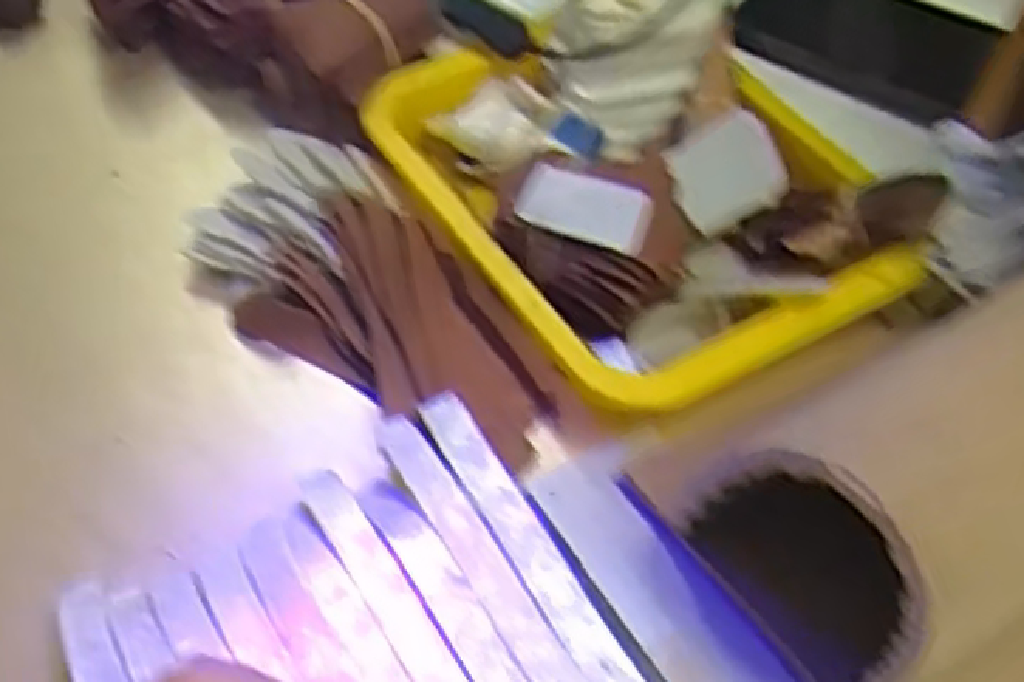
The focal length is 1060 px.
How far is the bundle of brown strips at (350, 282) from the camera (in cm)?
53.6
